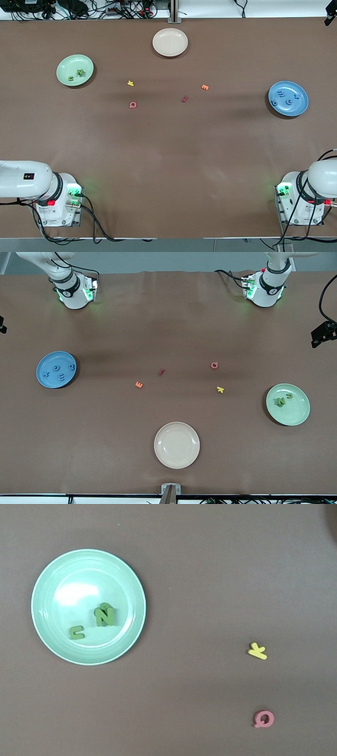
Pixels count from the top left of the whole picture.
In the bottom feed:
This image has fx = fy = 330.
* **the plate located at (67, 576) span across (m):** 0.200
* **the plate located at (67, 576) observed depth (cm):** 57.6
